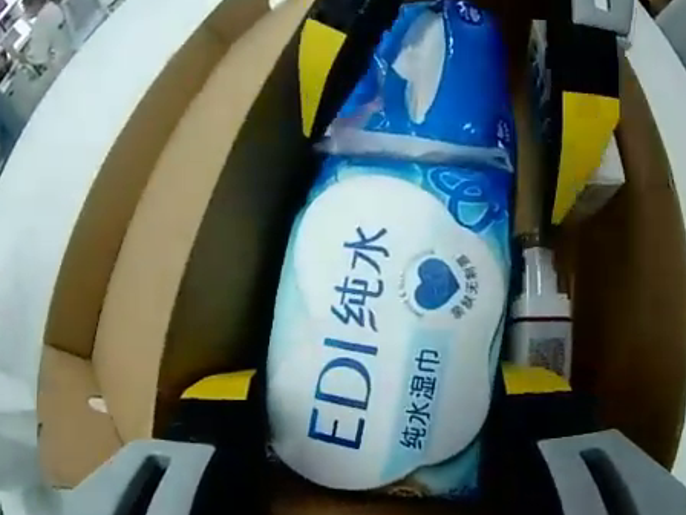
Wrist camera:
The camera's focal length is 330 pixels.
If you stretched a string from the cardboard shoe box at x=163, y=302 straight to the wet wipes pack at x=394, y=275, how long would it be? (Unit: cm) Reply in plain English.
A straight line from the cardboard shoe box at x=163, y=302 to the wet wipes pack at x=394, y=275 would be 7.5 cm long.
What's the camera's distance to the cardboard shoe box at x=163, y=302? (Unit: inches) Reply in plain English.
The cardboard shoe box at x=163, y=302 is at a depth of 3.3 in.
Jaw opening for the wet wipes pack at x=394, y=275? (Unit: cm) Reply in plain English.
The span of the wet wipes pack at x=394, y=275 from edge to edge is 7.8 cm.
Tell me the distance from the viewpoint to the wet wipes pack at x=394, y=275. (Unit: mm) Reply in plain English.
Measured from the camera, the wet wipes pack at x=394, y=275 is 103 mm away.
